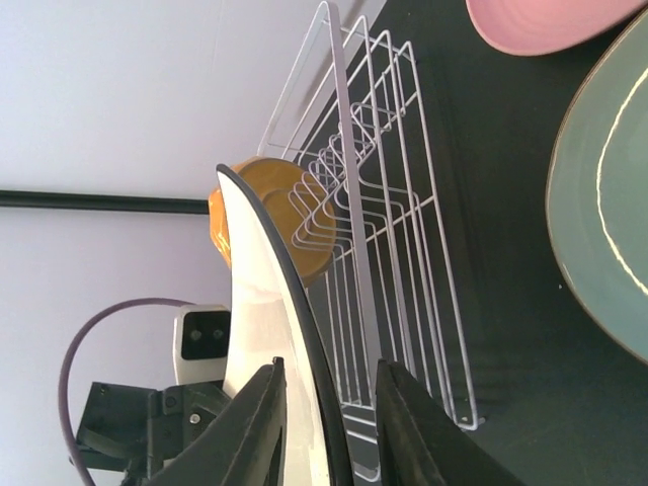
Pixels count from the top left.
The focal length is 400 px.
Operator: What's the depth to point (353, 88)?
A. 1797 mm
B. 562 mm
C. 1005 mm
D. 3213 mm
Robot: B
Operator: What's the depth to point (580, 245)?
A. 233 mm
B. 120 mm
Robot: A
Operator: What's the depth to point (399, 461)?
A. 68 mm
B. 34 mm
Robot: A
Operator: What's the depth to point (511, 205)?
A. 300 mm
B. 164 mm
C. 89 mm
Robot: A
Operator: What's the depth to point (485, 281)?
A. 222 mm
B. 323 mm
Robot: B
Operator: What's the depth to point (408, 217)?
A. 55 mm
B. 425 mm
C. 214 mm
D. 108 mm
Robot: B
